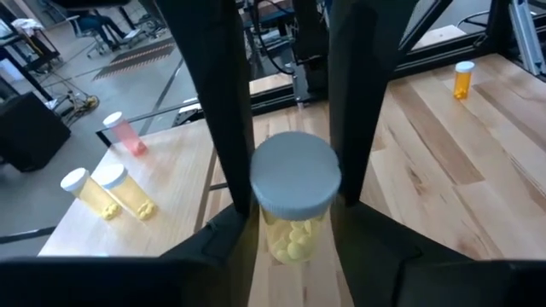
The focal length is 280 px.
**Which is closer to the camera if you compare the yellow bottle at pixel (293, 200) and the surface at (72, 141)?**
the yellow bottle at pixel (293, 200)

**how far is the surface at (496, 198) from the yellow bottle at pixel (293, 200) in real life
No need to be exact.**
roughly 0.4 m

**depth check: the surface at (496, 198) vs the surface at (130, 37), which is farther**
the surface at (130, 37)

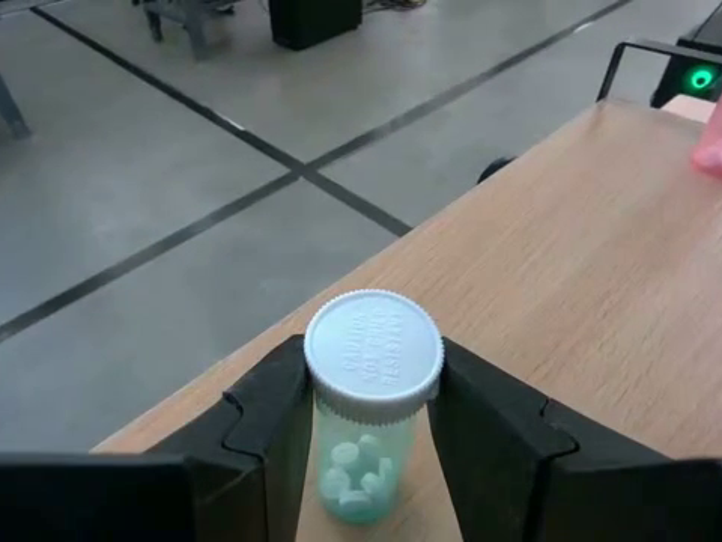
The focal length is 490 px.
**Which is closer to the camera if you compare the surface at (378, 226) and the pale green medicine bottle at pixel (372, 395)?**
the pale green medicine bottle at pixel (372, 395)

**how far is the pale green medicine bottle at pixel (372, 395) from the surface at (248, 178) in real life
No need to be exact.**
roughly 2.0 m

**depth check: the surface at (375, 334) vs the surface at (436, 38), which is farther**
the surface at (436, 38)

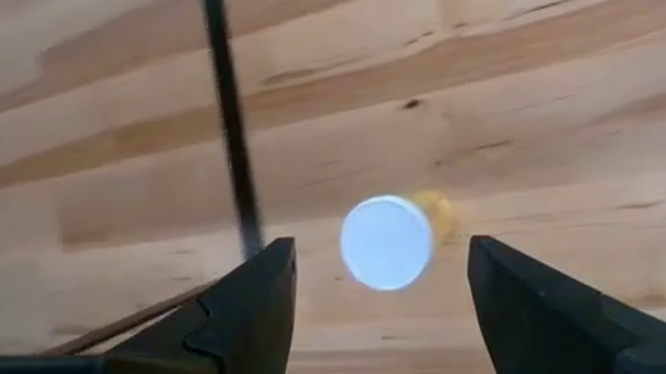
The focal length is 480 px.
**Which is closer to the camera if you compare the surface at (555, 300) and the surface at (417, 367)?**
the surface at (555, 300)

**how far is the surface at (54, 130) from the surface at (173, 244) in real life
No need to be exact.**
roughly 0.1 m

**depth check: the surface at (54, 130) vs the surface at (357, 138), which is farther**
the surface at (54, 130)

